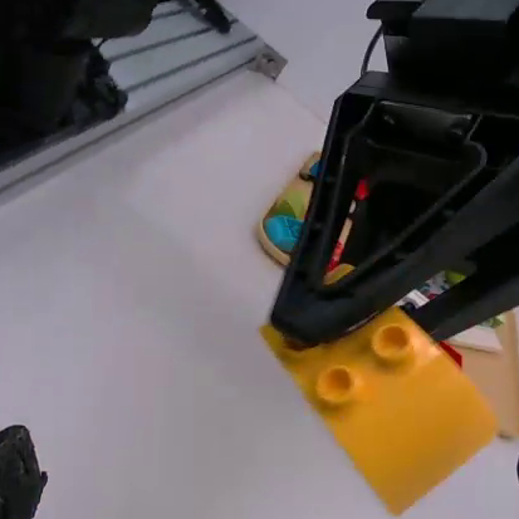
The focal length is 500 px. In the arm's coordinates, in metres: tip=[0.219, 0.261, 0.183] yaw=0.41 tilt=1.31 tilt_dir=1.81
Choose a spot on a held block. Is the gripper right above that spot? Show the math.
Held block: pixel (406, 410)
Where the gripper would land: below the image
Gap right in the image ≈ 0.027 m
Gap up in the image ≈ 0.012 m
Image right, in the arm's axes = (cos(yaw), sin(yaw)) = (cos(0.41), sin(0.41)) = (0.917, 0.399)
Image up, in the arm's axes = (-sin(yaw), cos(yaw)) = (-0.399, 0.917)
Move = gap right × image right + gap up × image up = 0.027 × (0.917, 0.399) + 0.012 × (-0.399, 0.917) = (0.020, 0.022) m
New position = tip + move = (0.219, 0.261) + (0.020, 0.022) = (0.239, 0.283) m
Distance to move = √(0.020² + 0.022²) = 0.030 m
Lined up (within 0.02 m)? 0.030 ≥ 0.02, so no
